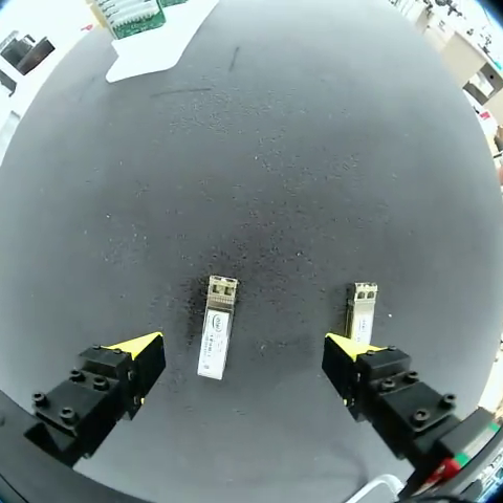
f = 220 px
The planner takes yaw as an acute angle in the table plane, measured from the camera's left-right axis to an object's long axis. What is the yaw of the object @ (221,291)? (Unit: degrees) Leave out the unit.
81
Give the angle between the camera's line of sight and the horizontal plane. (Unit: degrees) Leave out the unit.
84
